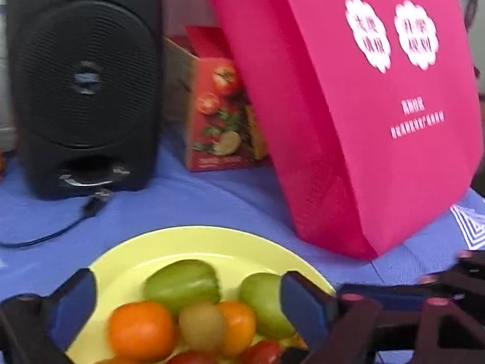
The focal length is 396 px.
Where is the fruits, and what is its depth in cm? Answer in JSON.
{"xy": [199, 324], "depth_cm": 20.5}
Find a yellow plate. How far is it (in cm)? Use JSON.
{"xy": [226, 243], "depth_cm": 29.1}
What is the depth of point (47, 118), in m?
0.290
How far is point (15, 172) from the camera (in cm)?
36.2
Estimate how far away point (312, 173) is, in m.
0.288
